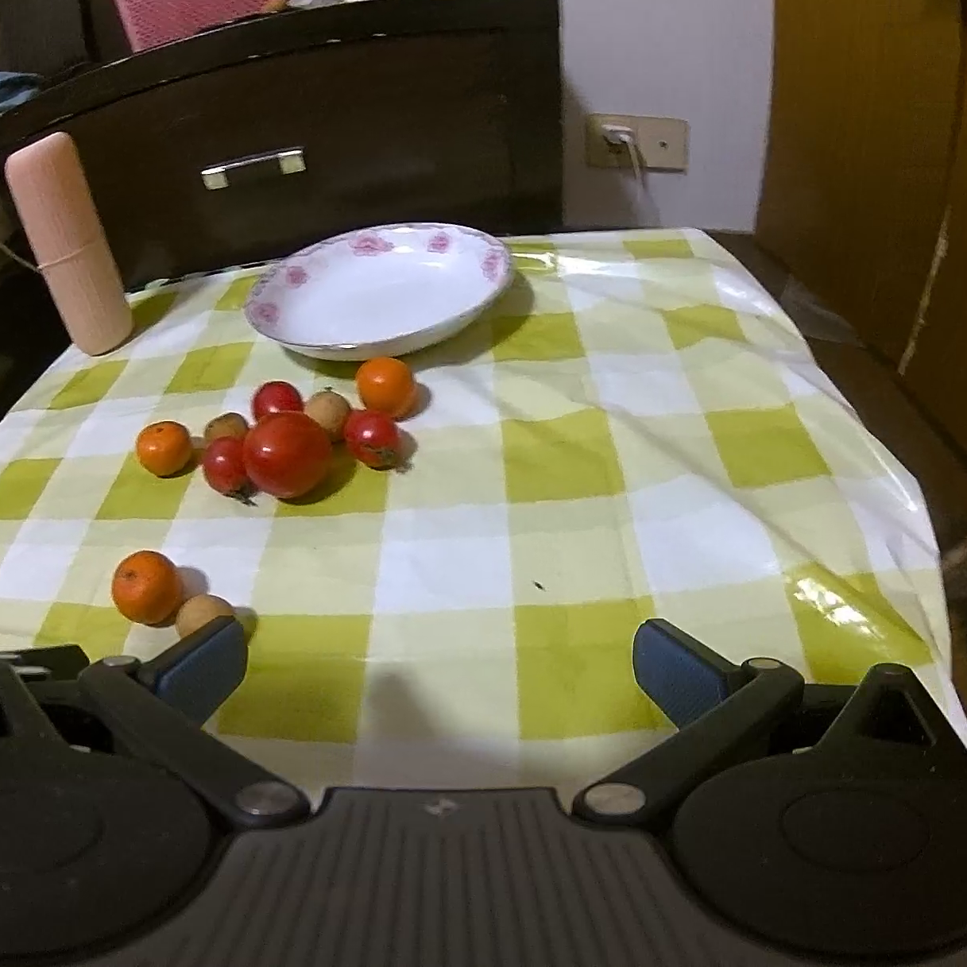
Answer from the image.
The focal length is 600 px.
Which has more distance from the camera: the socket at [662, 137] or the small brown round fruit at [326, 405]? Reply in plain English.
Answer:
The socket sits farther back.
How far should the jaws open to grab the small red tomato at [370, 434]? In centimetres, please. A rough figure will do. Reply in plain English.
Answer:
My estimate is 3 cm.
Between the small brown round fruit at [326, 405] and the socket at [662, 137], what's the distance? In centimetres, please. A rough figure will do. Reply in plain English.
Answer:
My estimate is 83 cm.
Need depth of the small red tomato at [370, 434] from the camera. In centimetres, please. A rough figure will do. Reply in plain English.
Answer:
The depth is 29 cm.
